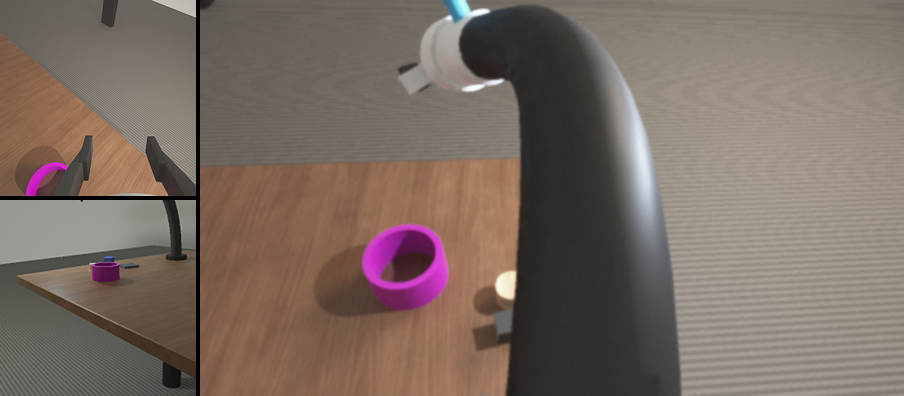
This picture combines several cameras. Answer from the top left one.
Depth reading at point 188,107? Measure in meters. Answer in JSON. Answer: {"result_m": 1.31}
Depth order question: does point 53,130 come after point 132,35 going away from the camera? Answer in JSON. Answer: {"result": false}
Give the depth of point 68,27 relative to the camera. Measure in meters. Answer in JSON. Answer: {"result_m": 2.09}
Which one is closer to the lens, point 67,110 or point 118,91, in this image? Answer in JSON. Answer: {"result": "point 67,110"}
